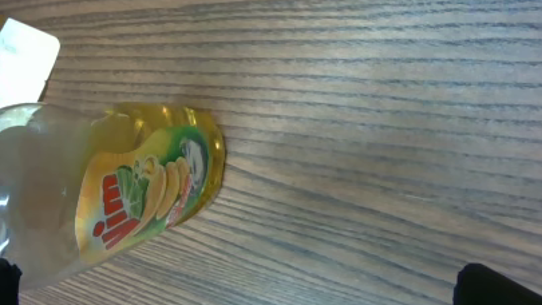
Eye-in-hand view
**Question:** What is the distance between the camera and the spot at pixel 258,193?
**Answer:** Close to 23.5 centimeters.

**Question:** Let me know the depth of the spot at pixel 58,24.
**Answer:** The depth is 26.3 centimeters.

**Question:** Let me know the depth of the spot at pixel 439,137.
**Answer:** I'd say 20.7 centimeters.

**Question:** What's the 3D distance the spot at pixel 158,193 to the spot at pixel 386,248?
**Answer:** 11.5 centimeters or so.

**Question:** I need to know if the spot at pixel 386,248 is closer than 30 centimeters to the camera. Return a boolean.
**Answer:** True

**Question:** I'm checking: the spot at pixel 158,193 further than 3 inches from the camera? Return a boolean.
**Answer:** True

